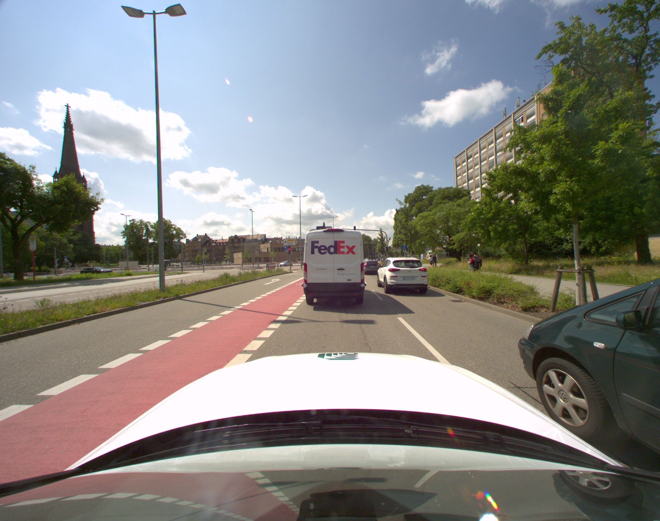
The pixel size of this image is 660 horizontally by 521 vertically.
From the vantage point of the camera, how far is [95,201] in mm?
24831

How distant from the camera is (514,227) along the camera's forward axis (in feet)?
51.4

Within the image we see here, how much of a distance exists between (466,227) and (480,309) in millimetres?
11994

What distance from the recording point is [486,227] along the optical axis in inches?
700

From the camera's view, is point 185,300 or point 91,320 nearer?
point 91,320

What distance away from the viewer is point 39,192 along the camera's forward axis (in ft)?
69.9

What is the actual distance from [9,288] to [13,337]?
719 inches

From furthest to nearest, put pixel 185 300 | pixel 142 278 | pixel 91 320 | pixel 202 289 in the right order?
pixel 142 278 > pixel 202 289 > pixel 185 300 > pixel 91 320

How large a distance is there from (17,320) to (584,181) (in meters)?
12.9

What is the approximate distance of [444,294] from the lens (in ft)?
34.0

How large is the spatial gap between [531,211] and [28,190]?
35.0 metres

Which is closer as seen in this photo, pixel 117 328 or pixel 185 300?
pixel 117 328

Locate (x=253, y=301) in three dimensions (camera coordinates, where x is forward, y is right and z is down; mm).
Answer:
(9258, -3026, 1563)

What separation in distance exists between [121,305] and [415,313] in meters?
8.93

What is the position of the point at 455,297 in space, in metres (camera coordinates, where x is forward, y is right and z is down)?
(9.83, 4.80, 1.49)

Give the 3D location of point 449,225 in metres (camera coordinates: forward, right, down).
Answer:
(30.25, 14.10, -4.04)

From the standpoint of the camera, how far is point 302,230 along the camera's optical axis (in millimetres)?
34186

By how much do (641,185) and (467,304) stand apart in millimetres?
12309

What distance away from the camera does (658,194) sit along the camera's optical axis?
11509 mm

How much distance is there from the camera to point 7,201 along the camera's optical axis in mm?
20186

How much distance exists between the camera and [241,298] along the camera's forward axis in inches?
388

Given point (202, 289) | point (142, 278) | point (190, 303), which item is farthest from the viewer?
point (142, 278)
